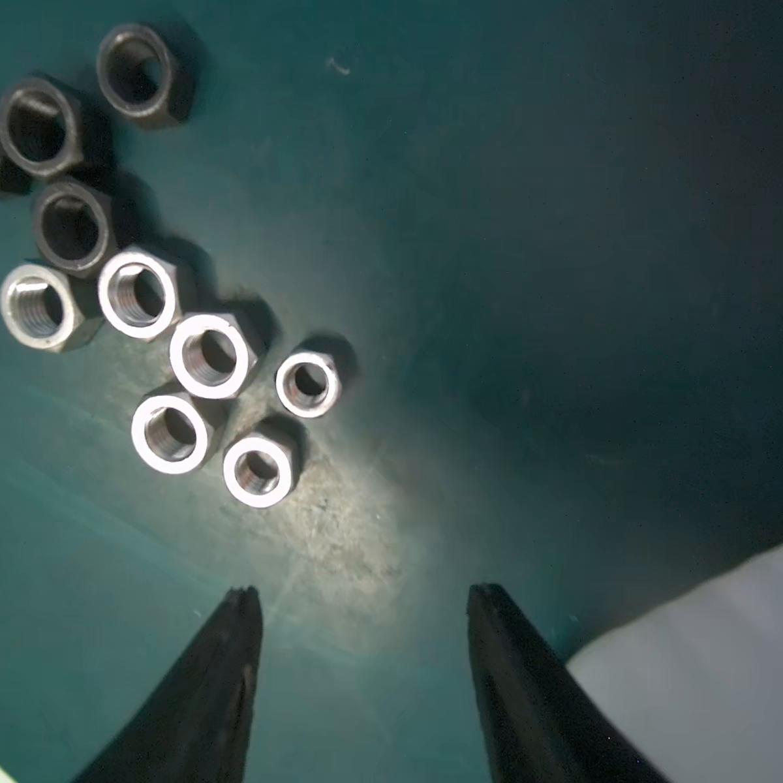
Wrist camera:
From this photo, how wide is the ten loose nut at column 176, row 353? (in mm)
25 millimeters
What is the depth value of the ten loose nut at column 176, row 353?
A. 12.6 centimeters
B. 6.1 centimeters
A
